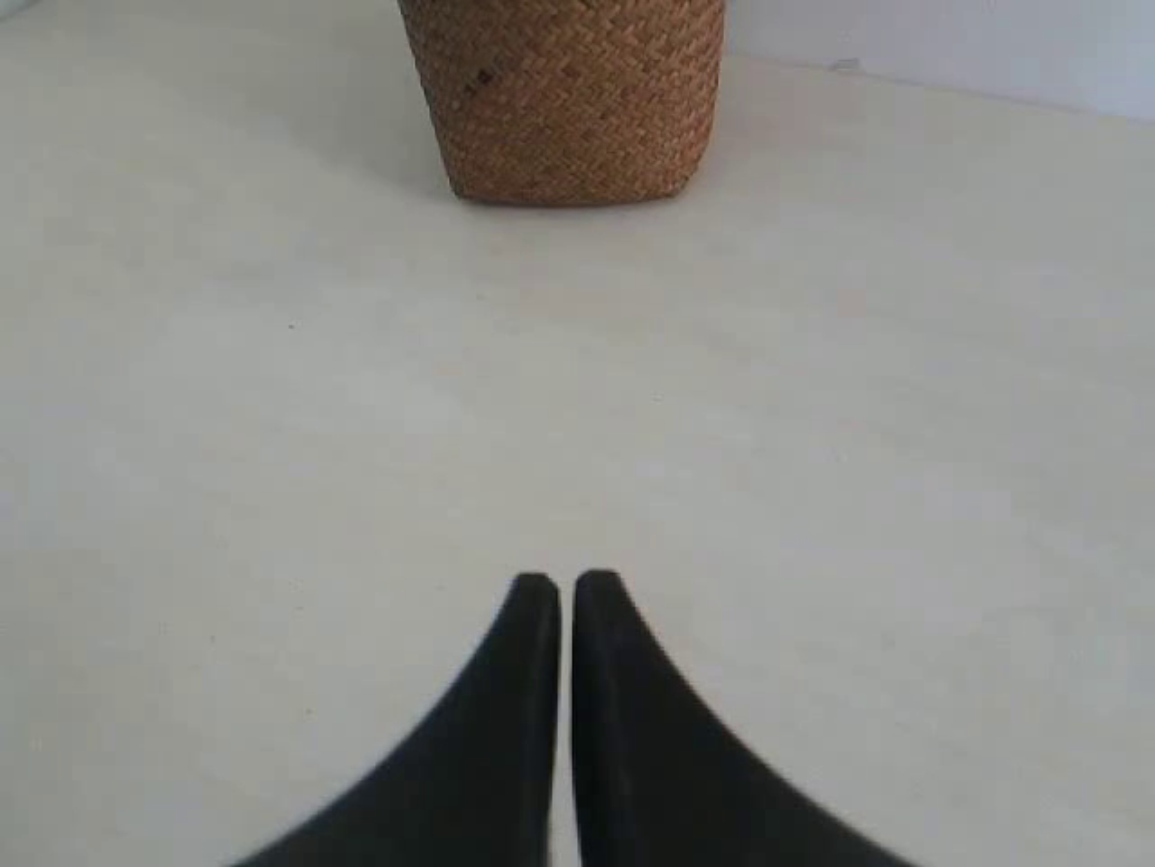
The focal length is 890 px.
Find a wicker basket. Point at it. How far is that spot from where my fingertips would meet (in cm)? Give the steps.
Where the fingertips would meet: at (571, 632), depth: about 12.0 cm
Wicker basket: at (563, 100), depth: about 52.6 cm
Ahead = object depth - fingertip depth = 52.6 - 12.0 = 40.6 cm
Right of the fingertips: about -0.6 cm
Down from the fingertips: about -20.6 cm
Distance = sqrt(ahead^2 + right^2 + down^2) = sqrt(40.6^2 + (-0.6)^2 + (-20.6)^2) = 45.5 cm
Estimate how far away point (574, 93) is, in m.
0.521
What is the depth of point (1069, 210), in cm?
55.5
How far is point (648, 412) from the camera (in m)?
0.478
